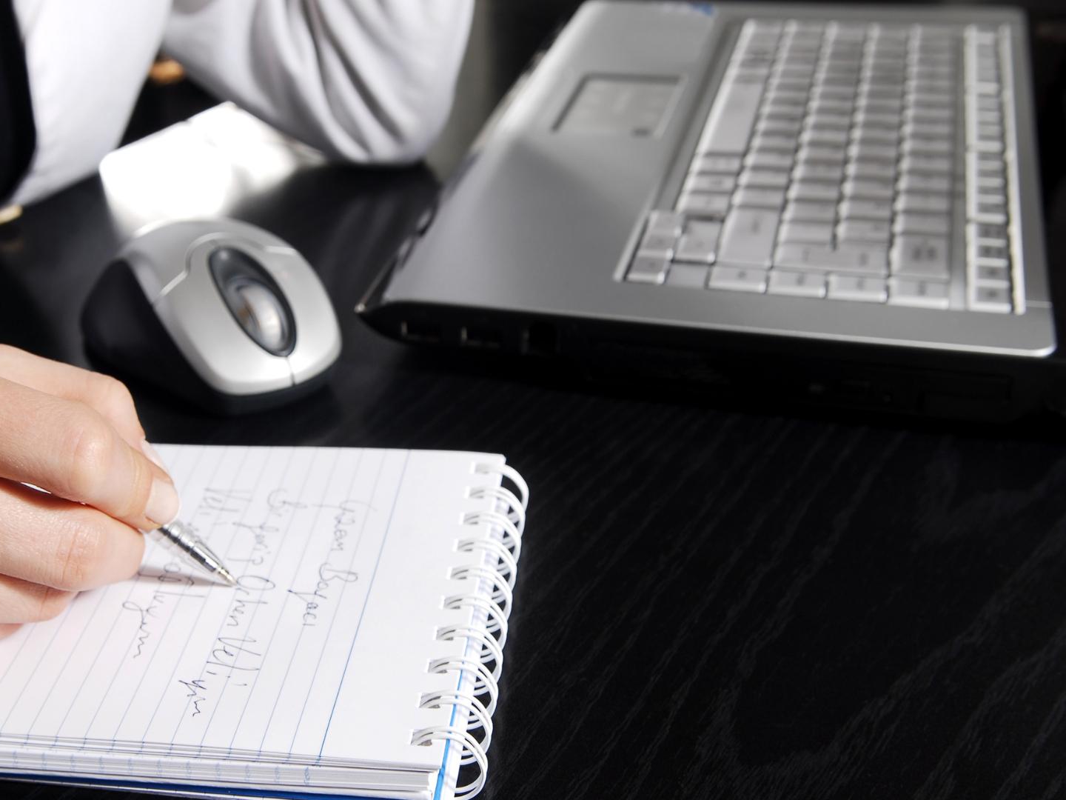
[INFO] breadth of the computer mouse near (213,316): 7 cm
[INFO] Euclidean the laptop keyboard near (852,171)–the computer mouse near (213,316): 21 cm
